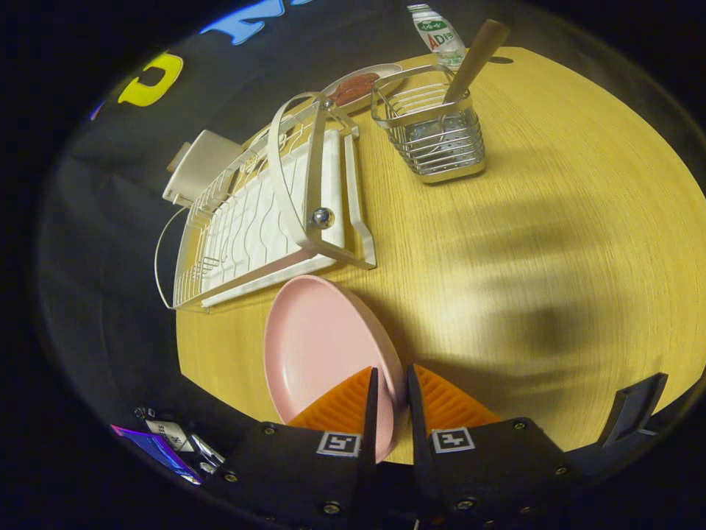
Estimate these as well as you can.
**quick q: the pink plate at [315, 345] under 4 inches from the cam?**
No

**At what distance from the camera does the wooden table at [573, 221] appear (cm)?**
12.2 centimetres

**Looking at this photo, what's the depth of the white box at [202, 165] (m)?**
0.442 metres

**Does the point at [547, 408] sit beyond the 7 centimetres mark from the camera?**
Yes

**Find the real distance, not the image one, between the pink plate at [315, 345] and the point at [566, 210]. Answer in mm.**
257 millimetres

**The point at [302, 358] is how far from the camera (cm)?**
22.3 centimetres

